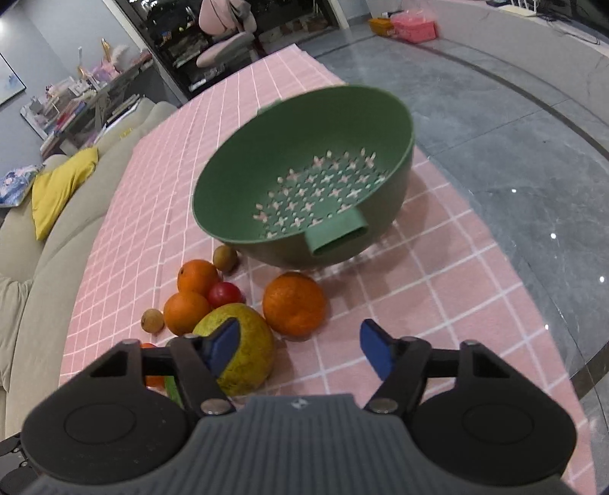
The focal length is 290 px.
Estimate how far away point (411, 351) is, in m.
0.083
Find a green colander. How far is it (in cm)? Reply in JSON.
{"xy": [307, 184], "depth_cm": 30.8}
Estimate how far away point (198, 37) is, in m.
1.867
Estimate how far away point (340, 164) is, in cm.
30.3
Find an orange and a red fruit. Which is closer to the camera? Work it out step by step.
Orange: at (295, 303), depth: about 19.2 cm
Red fruit: at (225, 293), depth: about 24.4 cm
Compare the depths: 19.2 < 24.4
Closer to the camera: orange
